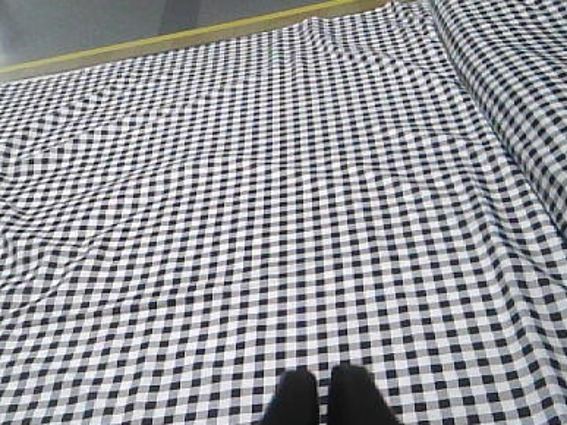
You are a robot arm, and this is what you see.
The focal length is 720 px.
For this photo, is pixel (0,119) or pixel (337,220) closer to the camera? pixel (337,220)
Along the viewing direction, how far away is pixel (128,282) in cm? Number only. 87.6
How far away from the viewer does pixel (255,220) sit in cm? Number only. 92.3
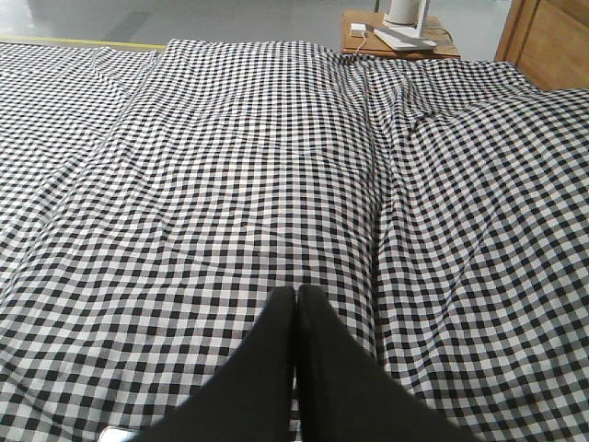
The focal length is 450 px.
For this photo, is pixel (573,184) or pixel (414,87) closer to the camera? pixel (573,184)
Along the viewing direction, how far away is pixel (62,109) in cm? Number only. 112.7
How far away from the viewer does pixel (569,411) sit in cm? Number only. 49.1
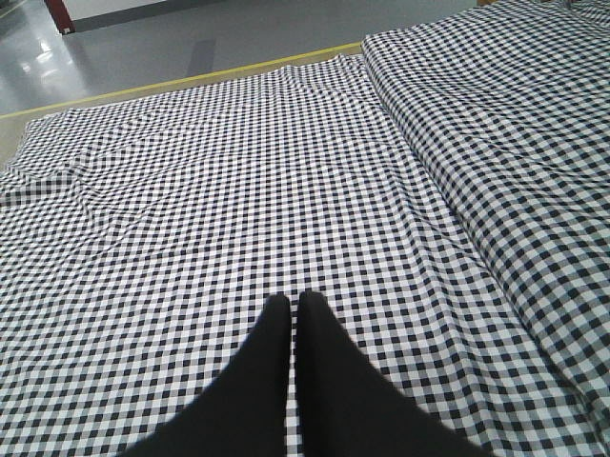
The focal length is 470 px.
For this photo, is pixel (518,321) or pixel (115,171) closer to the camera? pixel (518,321)
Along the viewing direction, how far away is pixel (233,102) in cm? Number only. 130.8
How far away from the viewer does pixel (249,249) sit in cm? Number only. 79.5
